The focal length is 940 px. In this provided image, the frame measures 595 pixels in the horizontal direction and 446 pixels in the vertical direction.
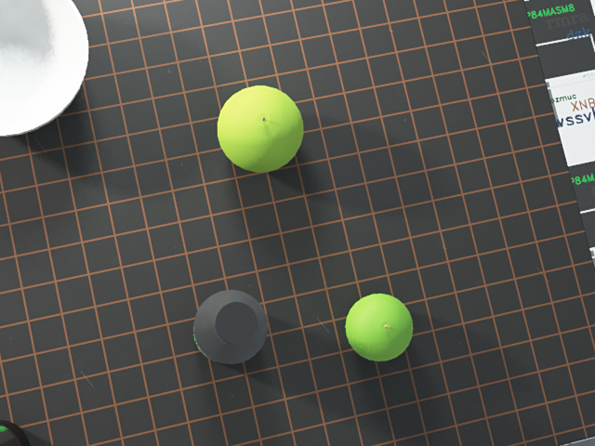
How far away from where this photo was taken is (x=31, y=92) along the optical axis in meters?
0.908

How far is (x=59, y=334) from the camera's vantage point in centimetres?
88.3

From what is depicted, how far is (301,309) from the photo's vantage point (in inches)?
35.91

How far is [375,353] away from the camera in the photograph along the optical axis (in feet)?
2.842

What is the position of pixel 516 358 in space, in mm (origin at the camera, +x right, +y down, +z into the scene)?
(216, 133, 929)

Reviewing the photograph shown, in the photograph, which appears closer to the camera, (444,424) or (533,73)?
(444,424)

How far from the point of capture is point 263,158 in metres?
0.866

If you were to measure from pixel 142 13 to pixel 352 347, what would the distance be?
0.388m

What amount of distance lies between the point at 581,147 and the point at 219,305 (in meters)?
1.289

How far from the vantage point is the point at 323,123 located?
940 millimetres

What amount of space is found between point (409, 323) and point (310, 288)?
4.11 inches

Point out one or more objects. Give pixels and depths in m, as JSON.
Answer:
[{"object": "bottle", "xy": [230, 327], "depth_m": 0.673}]

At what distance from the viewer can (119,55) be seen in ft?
3.040

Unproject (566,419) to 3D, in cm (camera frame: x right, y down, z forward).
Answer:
(26.4, 19.3, 92.7)

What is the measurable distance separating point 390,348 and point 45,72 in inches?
16.63

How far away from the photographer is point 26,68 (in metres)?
0.910

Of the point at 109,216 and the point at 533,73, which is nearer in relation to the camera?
the point at 109,216
